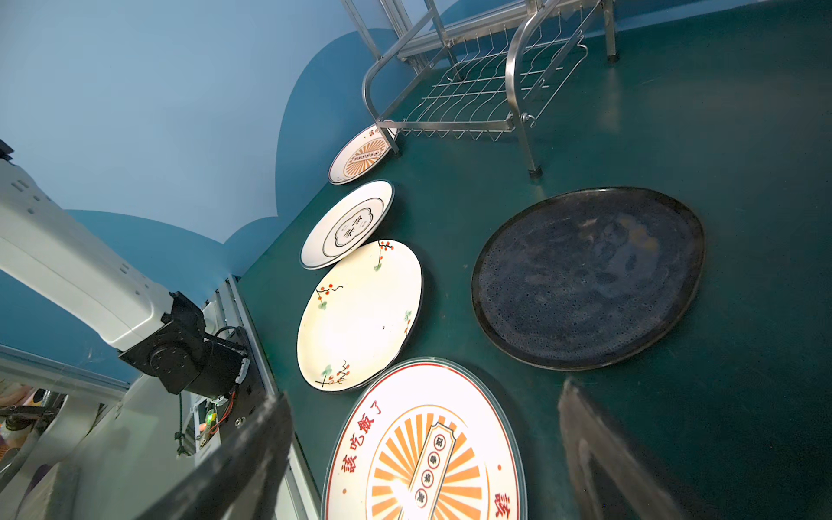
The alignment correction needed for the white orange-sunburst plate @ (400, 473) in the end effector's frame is 1.3 cm to the left and 19.5 cm down.
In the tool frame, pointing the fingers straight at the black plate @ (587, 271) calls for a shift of 15.9 cm to the right and 5.9 cm down.
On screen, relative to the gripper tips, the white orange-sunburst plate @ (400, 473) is lower.
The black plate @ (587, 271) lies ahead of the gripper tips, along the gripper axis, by 16.3 cm.
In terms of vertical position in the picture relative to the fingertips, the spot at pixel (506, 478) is further down.
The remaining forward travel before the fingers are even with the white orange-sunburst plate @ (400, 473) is 7.6 cm.
